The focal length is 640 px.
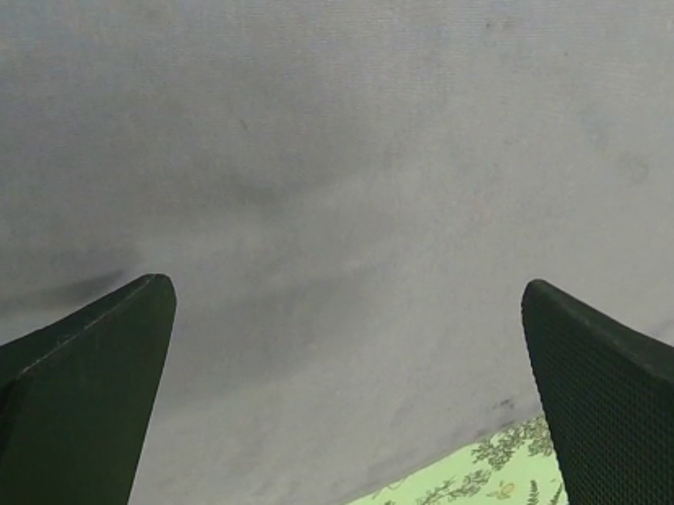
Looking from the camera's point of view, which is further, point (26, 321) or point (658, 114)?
point (658, 114)

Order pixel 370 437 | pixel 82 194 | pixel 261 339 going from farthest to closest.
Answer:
pixel 370 437
pixel 261 339
pixel 82 194

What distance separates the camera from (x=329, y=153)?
0.17 meters

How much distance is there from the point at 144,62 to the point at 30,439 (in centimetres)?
8.3

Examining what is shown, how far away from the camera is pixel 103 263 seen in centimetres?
15.8

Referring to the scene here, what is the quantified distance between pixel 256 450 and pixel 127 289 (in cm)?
10.3

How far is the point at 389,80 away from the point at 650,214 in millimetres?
141

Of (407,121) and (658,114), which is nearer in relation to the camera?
(407,121)

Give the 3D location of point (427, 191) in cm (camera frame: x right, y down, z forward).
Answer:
(2.7, -1.8, 19.1)

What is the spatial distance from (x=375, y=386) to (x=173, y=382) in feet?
0.24

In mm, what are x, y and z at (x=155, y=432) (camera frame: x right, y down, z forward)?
(-54, 53, 194)

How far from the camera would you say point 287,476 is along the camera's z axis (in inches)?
9.16

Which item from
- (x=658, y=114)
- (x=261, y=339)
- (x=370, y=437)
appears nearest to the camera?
(x=261, y=339)

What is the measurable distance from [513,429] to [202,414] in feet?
0.50

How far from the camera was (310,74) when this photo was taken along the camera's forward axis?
15.5 cm

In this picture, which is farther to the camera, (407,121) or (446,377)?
(446,377)

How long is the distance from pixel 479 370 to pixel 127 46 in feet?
0.58

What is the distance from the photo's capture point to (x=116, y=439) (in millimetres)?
118

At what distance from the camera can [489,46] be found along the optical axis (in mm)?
173

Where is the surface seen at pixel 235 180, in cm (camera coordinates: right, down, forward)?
(-2.6, -1.8, 16.1)

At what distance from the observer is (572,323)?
4.58 inches

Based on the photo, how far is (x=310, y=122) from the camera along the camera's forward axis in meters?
0.16

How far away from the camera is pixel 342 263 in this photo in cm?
19.1
